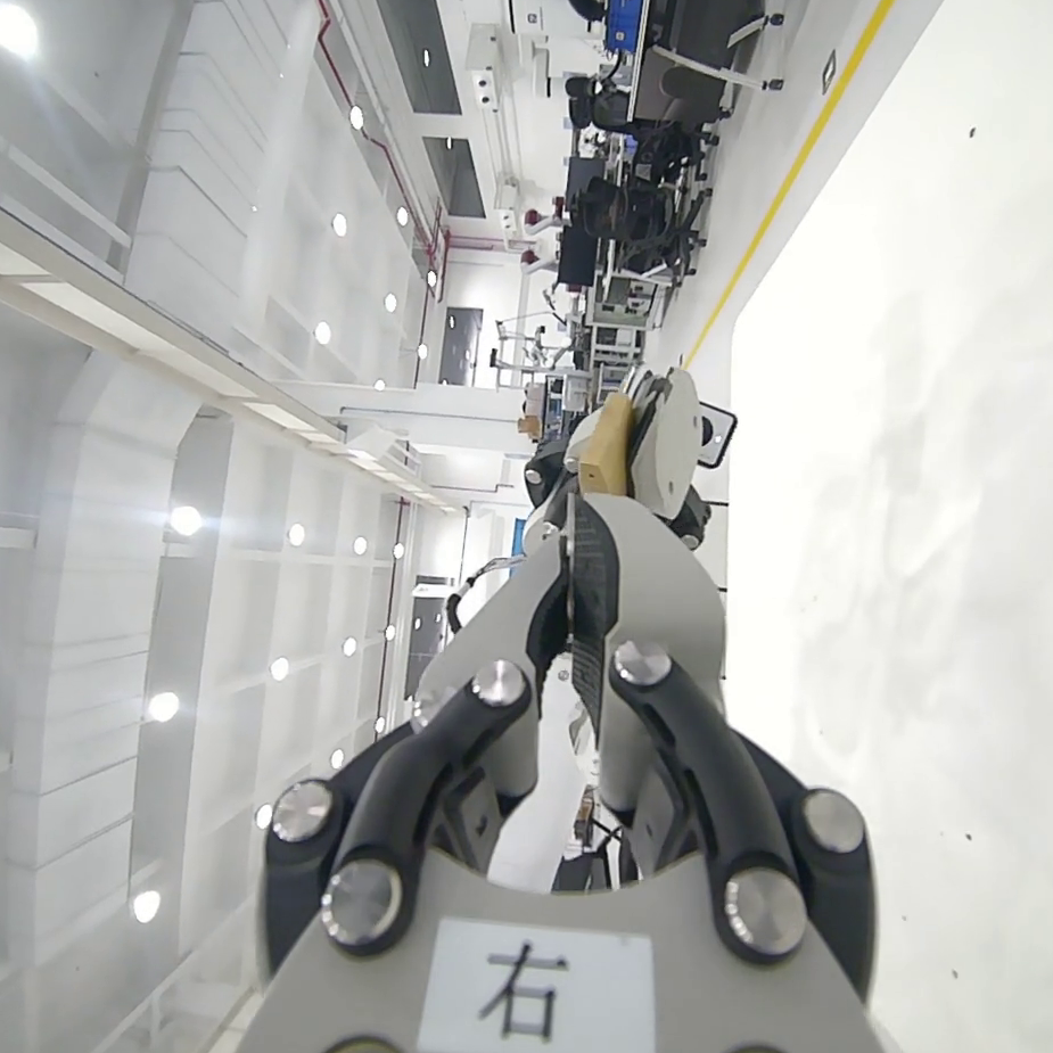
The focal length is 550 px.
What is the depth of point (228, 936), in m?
4.387
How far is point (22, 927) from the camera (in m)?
2.852
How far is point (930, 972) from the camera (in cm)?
25.7
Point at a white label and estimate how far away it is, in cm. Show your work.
Pixel: (509, 993)
Edges: (428, 986), (654, 1007)
Size in the image = √((654 − 428)² + (1007 − 986)²) = 227 px
Actual size ≈ 2.5 cm
Depth = focal length × actual size ÷ size in the image = 550 × 2.5 ÷ 227 = 6.1 cm
